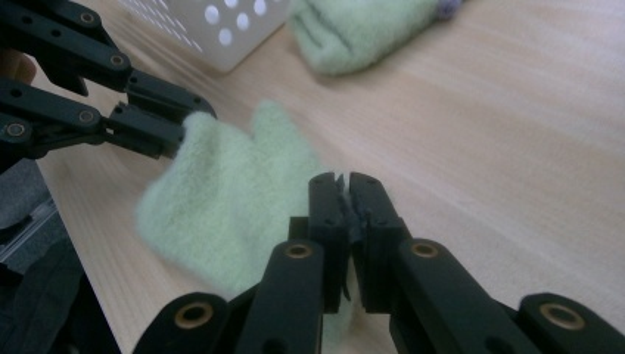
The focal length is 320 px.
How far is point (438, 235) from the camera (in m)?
0.12
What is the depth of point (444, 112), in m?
0.15
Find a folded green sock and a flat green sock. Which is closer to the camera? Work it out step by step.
Folded green sock: pixel (361, 28), depth ~ 16.3 cm
Flat green sock: pixel (220, 214), depth ~ 13.7 cm
Comparison: 13.7 < 16.3
Answer: flat green sock
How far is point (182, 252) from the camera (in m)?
0.13
